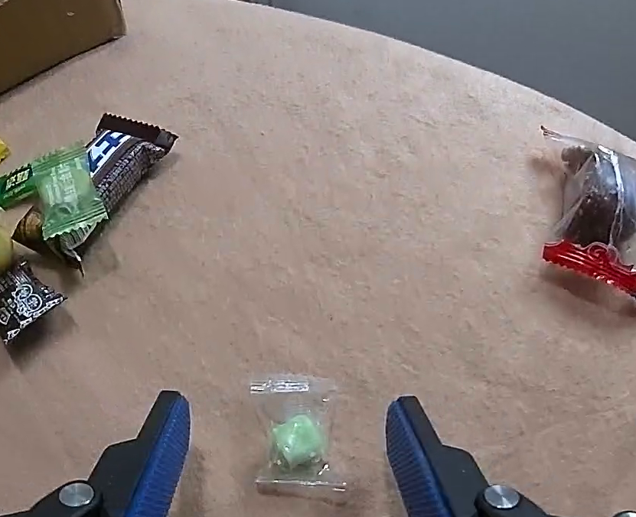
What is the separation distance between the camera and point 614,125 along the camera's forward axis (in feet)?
1.895

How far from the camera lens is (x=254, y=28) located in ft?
0.902

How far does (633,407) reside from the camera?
0.136 meters

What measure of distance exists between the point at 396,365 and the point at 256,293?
5.4cm

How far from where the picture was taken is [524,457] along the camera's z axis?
0.129 m

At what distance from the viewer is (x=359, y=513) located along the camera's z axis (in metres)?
0.120

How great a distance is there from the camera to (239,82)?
0.238 meters

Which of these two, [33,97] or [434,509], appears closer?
[434,509]

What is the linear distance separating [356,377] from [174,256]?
0.081 m

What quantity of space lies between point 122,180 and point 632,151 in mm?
258

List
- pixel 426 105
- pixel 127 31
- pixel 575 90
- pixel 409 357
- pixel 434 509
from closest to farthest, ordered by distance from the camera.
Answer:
pixel 434 509, pixel 409 357, pixel 426 105, pixel 127 31, pixel 575 90

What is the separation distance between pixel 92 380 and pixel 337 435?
83 mm

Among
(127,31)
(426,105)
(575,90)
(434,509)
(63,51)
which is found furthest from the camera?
(575,90)

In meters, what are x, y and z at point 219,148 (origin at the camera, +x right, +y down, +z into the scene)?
(-0.044, -0.050, 0.206)

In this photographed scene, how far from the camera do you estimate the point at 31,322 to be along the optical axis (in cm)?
14.3

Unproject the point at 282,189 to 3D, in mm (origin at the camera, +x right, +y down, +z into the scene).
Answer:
(-14, -28, 191)

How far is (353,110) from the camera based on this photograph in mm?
222

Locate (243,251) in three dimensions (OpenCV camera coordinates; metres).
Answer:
(-0.027, -0.003, 0.174)

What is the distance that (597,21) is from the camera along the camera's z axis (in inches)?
19.29

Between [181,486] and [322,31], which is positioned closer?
[181,486]

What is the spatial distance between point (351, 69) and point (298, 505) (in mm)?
214

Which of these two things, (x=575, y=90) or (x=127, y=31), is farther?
(x=575, y=90)

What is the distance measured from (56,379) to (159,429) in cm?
7.3
